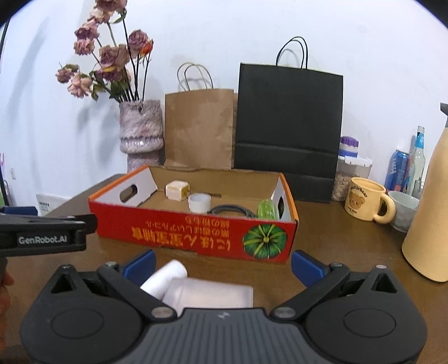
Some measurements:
If an ultrasonic sensor beside the lens pinged both, which echo would return last: the yellow bear mug or the white bottle at (196, 288)?
=> the yellow bear mug
Which way would a fan aimed from the white bottle at (196, 288) at the yellow bear mug push the air, left or right as seen by the camera?
=> right
Which side edge of the frame is the yellow bear mug closest to: left or right?
=> right
If the photo is cropped starting at the upper edge, would the yellow bear mug be removed before the white bottle at (196, 288)?
=> yes
Which has less clearance from the photo's bottom edge, the white bottle at (196, 288) or the white tape roll?
=> the white bottle
